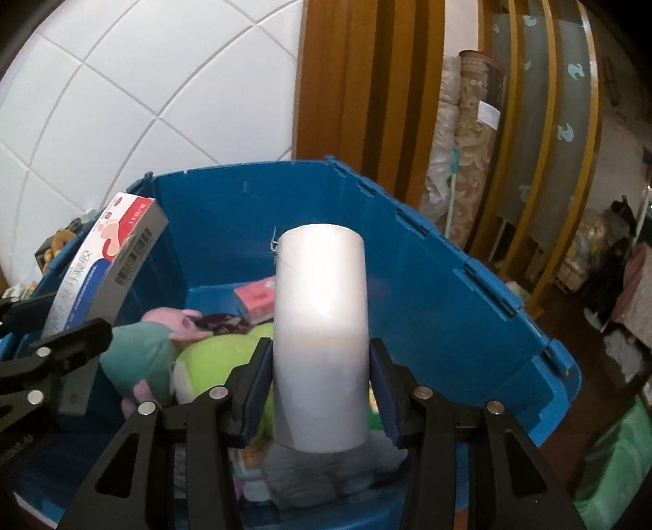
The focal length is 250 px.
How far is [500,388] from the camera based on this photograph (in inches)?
5.52

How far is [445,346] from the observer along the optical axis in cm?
20.4

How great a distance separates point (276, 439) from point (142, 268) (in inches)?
14.78

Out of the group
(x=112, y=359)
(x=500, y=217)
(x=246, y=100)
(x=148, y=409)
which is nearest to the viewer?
(x=148, y=409)

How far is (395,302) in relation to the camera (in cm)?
28.1

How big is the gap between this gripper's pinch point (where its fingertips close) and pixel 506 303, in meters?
0.13

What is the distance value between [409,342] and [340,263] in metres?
0.19

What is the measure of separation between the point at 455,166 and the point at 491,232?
47.5cm

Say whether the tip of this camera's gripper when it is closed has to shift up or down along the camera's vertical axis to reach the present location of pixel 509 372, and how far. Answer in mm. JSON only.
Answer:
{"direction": "down", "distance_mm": 31}

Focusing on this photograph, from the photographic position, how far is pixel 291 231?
0.11 meters

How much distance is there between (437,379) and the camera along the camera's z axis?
211mm

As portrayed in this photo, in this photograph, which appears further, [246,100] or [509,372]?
[246,100]

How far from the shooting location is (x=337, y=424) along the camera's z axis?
89 mm

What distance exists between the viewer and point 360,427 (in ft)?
0.30

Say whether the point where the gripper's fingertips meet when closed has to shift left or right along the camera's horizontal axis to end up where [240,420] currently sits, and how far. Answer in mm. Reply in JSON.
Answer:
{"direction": "left", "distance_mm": 26}

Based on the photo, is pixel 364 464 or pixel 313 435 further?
pixel 364 464

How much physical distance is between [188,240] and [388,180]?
0.64 metres

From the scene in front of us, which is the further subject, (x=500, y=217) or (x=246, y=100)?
(x=500, y=217)

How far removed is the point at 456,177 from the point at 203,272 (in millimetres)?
954

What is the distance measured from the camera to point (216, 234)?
0.52m

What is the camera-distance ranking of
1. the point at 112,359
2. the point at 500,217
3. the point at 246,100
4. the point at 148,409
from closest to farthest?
1. the point at 148,409
2. the point at 112,359
3. the point at 246,100
4. the point at 500,217

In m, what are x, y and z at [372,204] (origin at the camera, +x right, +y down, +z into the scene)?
(0.069, -0.099, 0.321)

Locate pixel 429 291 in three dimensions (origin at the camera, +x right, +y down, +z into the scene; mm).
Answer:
(104, 13, 225)

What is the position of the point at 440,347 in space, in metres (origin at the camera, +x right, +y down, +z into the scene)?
(0.112, 0.065, 0.210)

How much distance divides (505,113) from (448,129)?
37.0 centimetres

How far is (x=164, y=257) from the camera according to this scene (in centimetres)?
44.2

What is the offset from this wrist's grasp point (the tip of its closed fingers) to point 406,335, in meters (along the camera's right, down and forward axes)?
(0.094, 0.027, 0.133)
